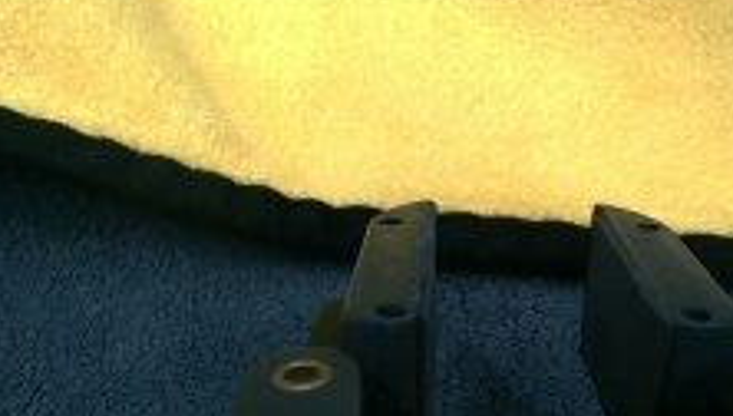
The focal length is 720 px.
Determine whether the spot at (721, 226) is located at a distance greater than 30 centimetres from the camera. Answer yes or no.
no
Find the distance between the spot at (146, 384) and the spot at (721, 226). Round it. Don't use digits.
ten centimetres
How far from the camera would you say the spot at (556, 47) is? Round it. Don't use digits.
sixteen centimetres
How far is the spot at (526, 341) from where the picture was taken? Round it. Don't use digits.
eleven centimetres
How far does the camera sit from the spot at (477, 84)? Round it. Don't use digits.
fifteen centimetres
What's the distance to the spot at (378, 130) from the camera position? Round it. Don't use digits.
fourteen centimetres
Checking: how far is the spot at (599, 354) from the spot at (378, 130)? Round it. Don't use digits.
seven centimetres
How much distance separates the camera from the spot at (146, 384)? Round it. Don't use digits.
ten centimetres
